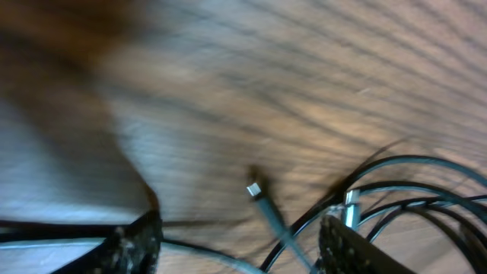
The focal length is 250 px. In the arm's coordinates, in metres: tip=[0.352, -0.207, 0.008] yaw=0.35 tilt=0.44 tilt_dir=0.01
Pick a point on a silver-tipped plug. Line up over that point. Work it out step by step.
Silver-tipped plug: at (255, 189)
Going straight down, the gripper lands at: (226, 194)
Error right in the picture ~ 0.014 m
Error up in the picture ~ -0.003 m
Picture right, in the arm's axes = (cos(yaw), sin(yaw)) = (cos(0.35), sin(0.35)) = (0.939, 0.343)
Picture up, in the arm's axes = (-sin(yaw), cos(yaw)) = (-0.343, 0.939)
Move = error right * picture right + error up * picture up = 0.014 * (0.939, 0.343) + (-0.003) * (-0.343, 0.939) = (0.014, 0.002) m
New position = tip + move = (0.352, -0.207) + (0.014, 0.002) = (0.366, -0.205) m
Length of the move = sqrt(0.014**2 + 0.002**2) = 0.014 m
Already lined up (within 0.02 m)? 0.014 < 0.02, so yes
